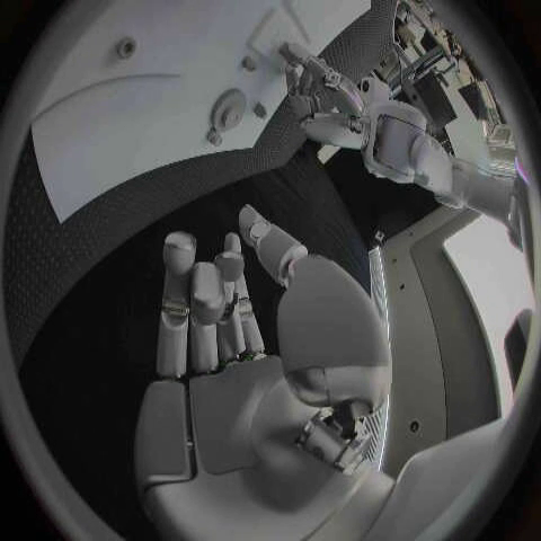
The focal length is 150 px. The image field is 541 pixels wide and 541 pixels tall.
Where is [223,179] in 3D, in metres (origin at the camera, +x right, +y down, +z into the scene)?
(-0.116, -0.196, 0.379)

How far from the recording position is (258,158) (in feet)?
1.440

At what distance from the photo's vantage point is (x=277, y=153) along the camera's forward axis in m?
0.519

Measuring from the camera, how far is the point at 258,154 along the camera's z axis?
41.6cm

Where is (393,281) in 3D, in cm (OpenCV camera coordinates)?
(199.9, 14.4, 189.6)

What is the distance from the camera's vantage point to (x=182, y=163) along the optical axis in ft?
0.717

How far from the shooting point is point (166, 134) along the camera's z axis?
141 mm

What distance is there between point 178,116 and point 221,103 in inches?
2.42

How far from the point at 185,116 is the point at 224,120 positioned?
6.0cm

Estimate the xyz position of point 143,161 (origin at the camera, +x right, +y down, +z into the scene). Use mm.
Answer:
(-159, -112, 141)

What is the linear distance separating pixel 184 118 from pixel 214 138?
0.062 m

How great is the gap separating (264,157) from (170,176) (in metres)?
0.338

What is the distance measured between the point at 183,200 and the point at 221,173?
0.365 ft

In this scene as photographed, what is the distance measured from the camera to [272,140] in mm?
400

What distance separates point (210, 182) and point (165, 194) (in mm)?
126

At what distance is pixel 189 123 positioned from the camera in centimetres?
15.6

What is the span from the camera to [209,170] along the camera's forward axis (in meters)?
0.297

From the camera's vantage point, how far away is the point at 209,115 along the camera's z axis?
17.0 centimetres
